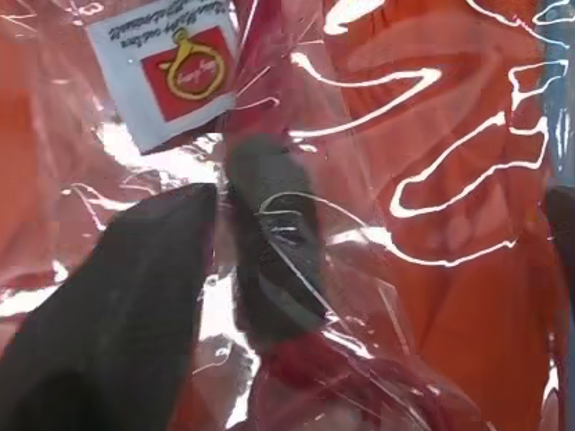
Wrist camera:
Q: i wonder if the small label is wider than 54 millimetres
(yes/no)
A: No.
